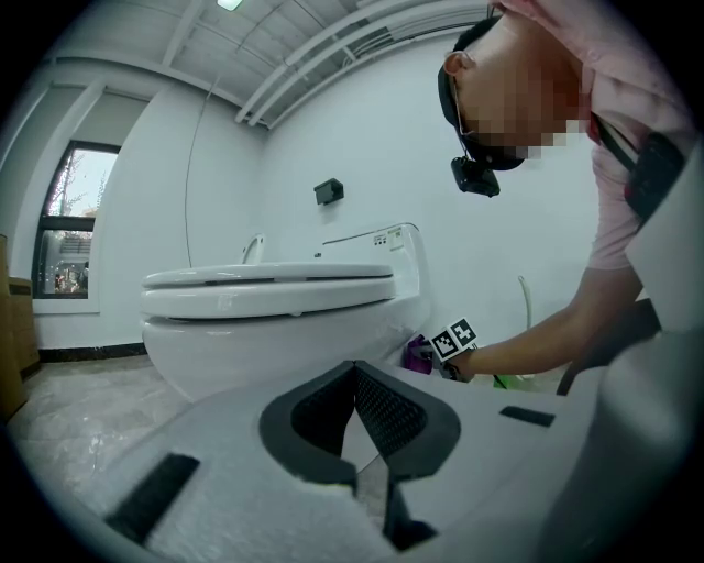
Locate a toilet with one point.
275,320
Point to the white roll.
White roll not visible
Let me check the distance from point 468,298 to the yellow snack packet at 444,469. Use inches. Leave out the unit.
No yellow snack packet in this image
